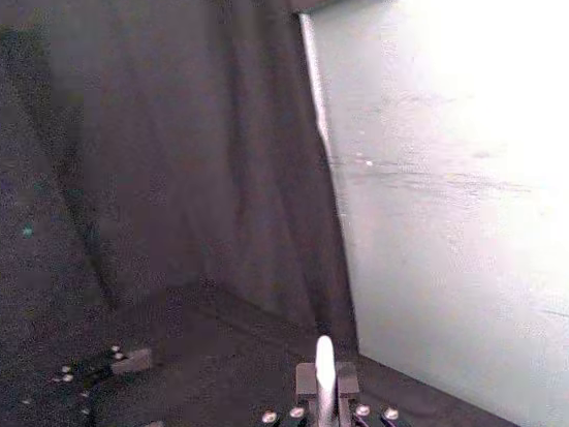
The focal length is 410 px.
How distant is the surface at (175, 363) from the surface at (143, 245) in mm?

285 millimeters

In this image, is the surface at (535, 416) over 300 millimeters away from the camera? (yes/no)

yes

What's the range from the camera to the surface at (546, 314) in mm?

607 millimeters

Guess how far the surface at (166, 333) is from the lens. Answer in mm.

657 millimeters

Is the surface at (549, 257) in excess of 300 millimeters from the lens? (yes/no)

yes

checking depth order, the surface at (241, 173) or the surface at (175, 363) nearer the camera?

the surface at (175, 363)

the depth at the surface at (143, 245) in mm?

787 millimeters

